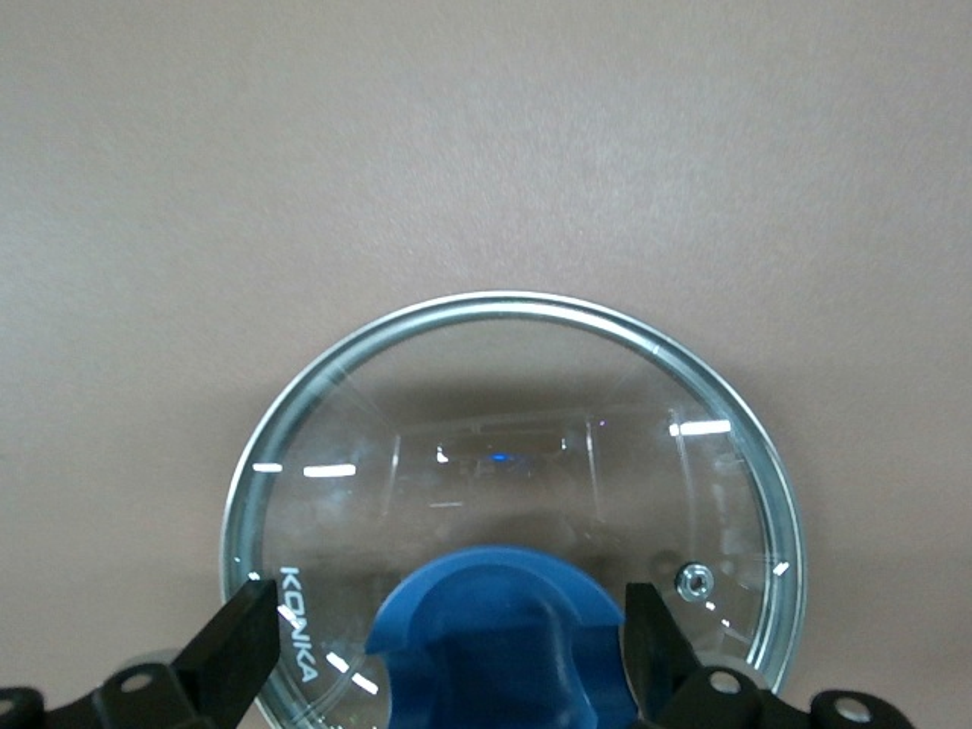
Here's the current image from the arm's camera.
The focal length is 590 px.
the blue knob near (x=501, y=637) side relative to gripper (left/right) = Right.
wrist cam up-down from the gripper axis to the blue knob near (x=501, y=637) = Down: 0.1 cm.
